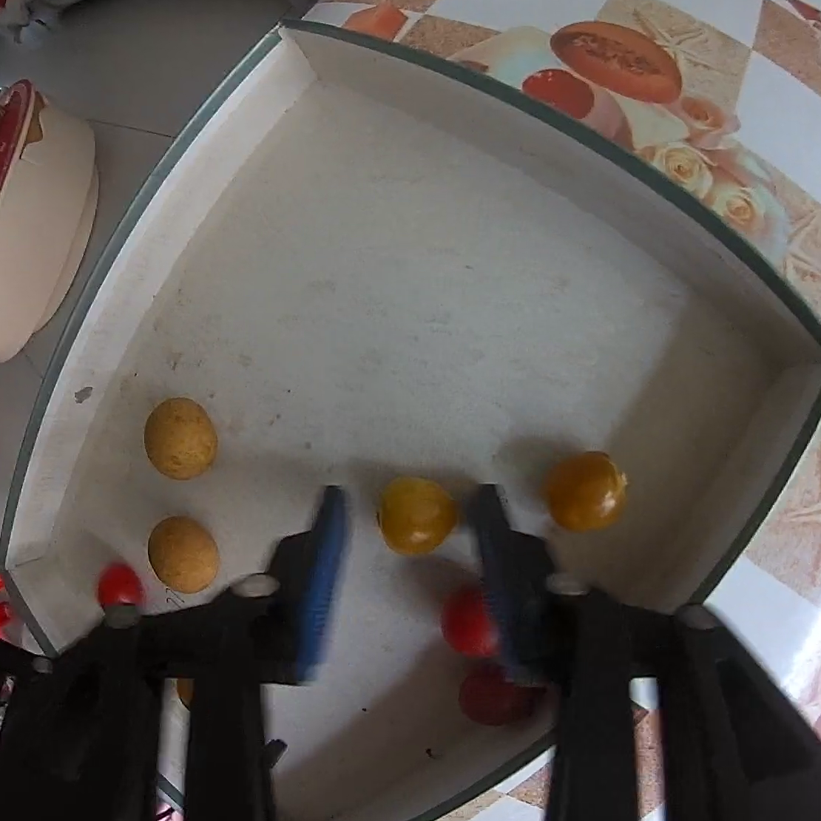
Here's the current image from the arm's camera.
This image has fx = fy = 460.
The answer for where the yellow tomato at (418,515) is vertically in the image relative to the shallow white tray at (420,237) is down.
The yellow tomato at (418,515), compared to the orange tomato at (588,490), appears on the left side in the image.
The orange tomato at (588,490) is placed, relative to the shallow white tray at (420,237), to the right in this shot.
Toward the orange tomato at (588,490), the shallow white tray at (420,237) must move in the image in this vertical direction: down.
